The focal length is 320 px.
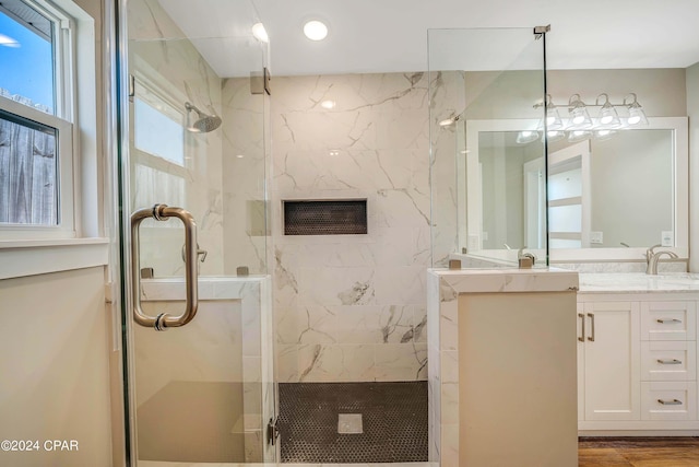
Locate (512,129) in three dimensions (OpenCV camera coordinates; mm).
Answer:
(841, -534, 1646)

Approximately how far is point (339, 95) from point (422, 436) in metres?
2.45

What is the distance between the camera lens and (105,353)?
1260mm

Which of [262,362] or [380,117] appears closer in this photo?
[262,362]

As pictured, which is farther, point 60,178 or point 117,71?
point 60,178

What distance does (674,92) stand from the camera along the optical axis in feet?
8.20

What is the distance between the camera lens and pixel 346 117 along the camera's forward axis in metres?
2.56

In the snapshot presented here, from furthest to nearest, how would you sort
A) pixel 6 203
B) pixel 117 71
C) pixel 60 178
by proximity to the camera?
pixel 60 178 > pixel 6 203 > pixel 117 71

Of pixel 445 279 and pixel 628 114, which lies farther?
pixel 628 114

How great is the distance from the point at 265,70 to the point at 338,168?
94cm

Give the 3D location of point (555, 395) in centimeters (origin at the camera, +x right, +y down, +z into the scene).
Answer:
(89, 70, 138)

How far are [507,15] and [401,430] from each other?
2.58 metres

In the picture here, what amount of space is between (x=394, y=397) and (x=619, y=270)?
1991 millimetres

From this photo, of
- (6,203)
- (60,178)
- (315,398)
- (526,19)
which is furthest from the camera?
(315,398)

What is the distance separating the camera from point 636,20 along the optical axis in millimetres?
1961

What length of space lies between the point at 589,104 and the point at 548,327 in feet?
6.95

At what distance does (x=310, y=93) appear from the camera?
2.57 metres

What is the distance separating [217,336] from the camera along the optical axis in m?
1.38

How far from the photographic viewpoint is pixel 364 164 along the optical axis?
256cm

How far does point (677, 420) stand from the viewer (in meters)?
1.85

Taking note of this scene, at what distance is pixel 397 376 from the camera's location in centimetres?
256

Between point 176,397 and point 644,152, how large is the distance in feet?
11.3

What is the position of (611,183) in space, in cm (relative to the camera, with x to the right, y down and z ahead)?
(203, -39, 249)
